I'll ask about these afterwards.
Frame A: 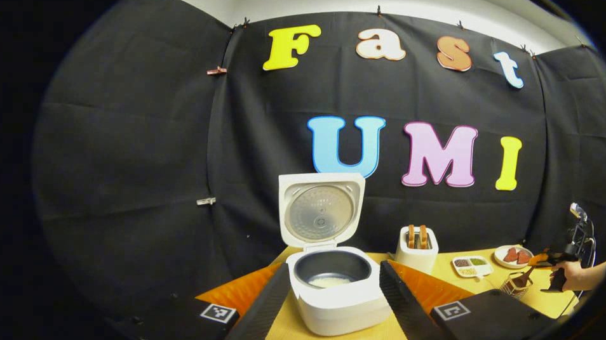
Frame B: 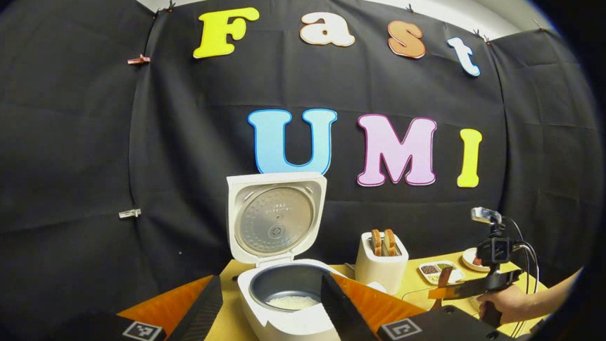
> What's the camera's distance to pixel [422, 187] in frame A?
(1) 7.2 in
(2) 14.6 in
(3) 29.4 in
3
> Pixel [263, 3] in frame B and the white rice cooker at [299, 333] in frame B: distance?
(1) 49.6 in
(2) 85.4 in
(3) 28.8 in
1
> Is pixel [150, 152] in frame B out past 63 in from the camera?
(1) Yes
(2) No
2
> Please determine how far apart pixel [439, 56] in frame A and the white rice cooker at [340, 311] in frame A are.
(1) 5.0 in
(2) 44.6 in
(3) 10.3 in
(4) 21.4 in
2
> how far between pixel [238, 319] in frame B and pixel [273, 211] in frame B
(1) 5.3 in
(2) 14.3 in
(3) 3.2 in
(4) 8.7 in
2
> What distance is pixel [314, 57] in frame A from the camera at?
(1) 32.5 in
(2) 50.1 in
1
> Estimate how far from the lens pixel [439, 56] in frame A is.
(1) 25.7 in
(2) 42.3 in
1
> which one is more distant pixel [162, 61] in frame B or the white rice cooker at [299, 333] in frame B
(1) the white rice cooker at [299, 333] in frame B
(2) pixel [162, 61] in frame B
2
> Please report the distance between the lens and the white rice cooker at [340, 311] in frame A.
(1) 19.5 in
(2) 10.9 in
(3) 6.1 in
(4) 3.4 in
2
